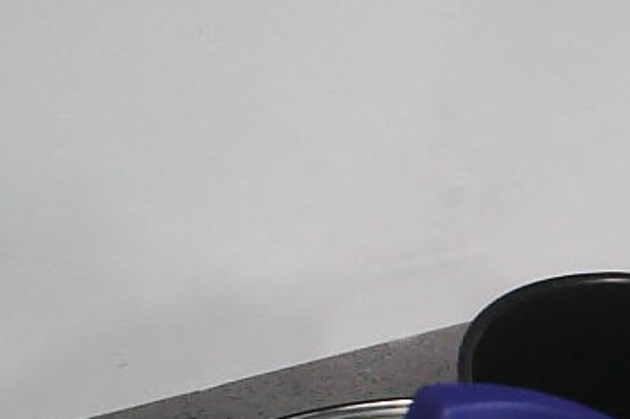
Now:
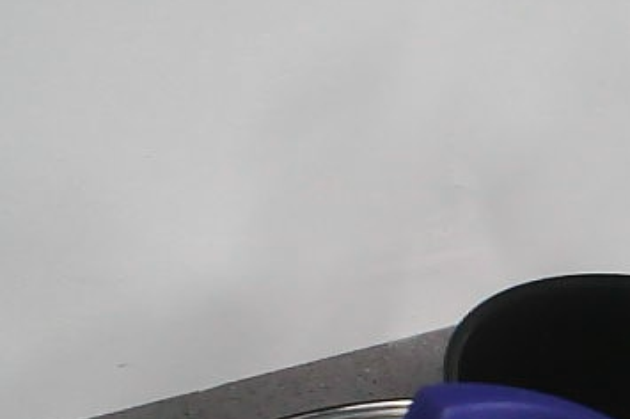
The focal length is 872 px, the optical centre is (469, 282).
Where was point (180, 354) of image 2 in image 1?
[180, 353]
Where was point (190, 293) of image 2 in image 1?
[191, 293]
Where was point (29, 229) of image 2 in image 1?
[30, 229]
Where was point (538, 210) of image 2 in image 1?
[538, 210]
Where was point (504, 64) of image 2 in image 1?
[504, 64]
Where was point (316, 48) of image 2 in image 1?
[316, 48]
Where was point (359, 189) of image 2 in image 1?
[359, 188]
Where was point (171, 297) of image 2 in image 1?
[171, 296]
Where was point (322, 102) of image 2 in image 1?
[322, 101]
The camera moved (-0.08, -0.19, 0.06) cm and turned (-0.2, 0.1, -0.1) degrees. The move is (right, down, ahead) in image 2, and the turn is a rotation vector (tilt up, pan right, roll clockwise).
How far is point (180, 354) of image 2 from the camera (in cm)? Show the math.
In image 1: (180, 353)
Lens distortion: small
Without the rotation = (180, 353) rotated by (0.2, -0.1, 0.1) degrees = (178, 349)
Parallax in y = 349 − 354 = -5 px, too small to triangulate
Estimated depth ≈ 44.3 cm
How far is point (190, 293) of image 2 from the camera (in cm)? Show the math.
In image 1: (191, 293)
Lens distortion: small
Without the rotation = (191, 293) rotated by (0.2, -0.1, 0.1) degrees = (189, 289)
Parallax in y = 289 − 293 = -4 px, too small to triangulate
Estimated depth ≈ 42.9 cm
